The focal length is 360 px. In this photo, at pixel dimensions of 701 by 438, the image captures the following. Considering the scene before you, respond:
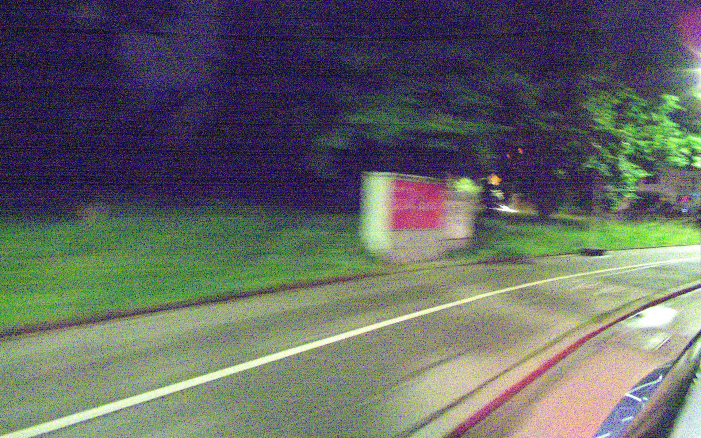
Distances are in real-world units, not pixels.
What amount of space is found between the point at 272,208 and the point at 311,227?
349cm

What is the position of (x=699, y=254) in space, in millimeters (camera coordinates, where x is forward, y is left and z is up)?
(12422, -12116, -1299)

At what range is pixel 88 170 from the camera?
1259 cm

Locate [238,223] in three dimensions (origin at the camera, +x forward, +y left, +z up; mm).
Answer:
(7479, 2203, -165)

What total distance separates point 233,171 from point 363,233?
9235mm

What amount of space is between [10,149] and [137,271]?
9.41 m

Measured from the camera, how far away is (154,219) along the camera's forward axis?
22.2 feet

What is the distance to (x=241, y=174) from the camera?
53.8 ft

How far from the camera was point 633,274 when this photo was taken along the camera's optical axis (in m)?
8.08

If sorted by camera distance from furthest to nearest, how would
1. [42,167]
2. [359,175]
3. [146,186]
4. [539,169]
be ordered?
[359,175], [539,169], [146,186], [42,167]

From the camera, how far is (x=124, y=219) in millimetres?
6081

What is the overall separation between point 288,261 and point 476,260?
4951 millimetres

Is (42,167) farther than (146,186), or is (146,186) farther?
(146,186)

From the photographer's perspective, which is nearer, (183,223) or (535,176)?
(183,223)

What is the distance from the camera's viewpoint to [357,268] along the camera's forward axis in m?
6.70

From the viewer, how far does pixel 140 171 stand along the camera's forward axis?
1624 centimetres

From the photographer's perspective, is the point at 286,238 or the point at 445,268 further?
the point at 445,268

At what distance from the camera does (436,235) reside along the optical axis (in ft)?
28.5

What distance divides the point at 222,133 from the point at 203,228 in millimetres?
12791

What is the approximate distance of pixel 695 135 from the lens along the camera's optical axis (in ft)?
63.6

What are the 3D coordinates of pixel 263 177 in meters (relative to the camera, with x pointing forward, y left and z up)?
(17.41, 3.95, 1.72)

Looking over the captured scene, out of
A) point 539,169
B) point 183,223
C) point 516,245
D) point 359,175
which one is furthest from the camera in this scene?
point 359,175

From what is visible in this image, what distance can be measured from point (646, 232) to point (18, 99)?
22.1m
